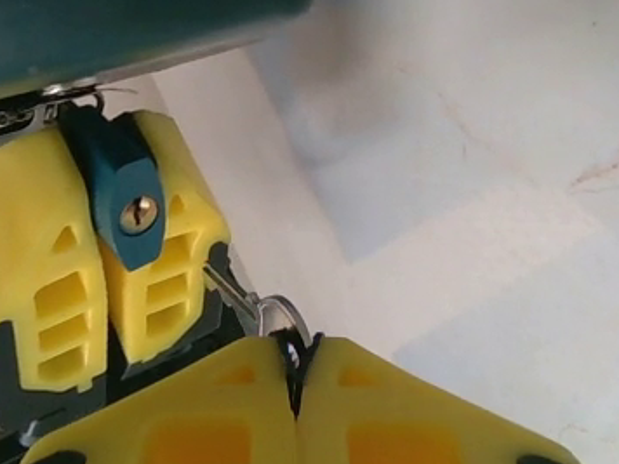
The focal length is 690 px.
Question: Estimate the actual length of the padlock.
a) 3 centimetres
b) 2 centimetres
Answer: a

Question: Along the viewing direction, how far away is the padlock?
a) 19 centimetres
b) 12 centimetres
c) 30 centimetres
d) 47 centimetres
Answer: b

